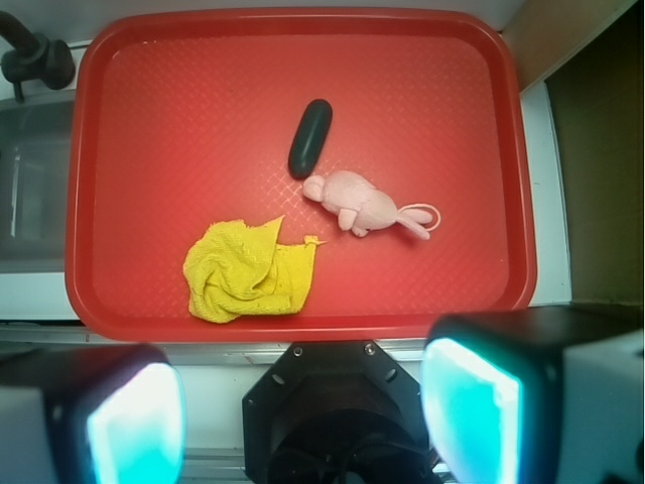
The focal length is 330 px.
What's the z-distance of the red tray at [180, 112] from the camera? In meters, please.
0.310m.
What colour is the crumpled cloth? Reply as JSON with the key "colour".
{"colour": "yellow"}
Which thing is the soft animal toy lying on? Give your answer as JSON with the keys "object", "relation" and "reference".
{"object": "soft animal toy", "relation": "on", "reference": "tray"}
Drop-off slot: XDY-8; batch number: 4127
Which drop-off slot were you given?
Slot XDY-8
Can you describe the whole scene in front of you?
A tray with a raised rim holds a dark, rounded oblong object, a small animal toy with a looped tail end, and a crumpled cloth. Part of a sink and a tap show at the left, and a brownish panel is at the right. My gripper's two fingers reach in from the bottom, with bright bluish glowing areas on them.
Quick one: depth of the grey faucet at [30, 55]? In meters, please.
0.297m.
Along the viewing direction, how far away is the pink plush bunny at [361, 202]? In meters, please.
0.272m.
